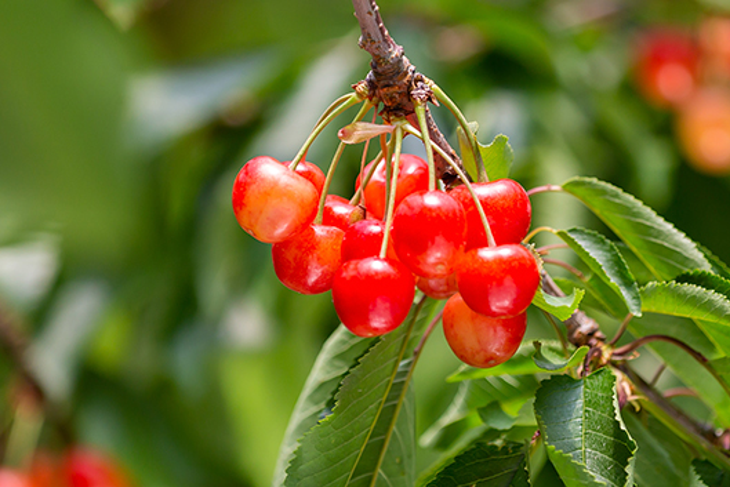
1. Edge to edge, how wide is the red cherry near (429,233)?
About 2.1 cm.
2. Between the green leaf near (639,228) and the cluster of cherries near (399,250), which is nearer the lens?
The cluster of cherries.
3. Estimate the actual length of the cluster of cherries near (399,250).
About 8.1 cm.
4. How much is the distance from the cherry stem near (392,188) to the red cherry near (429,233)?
About 2.0 cm.
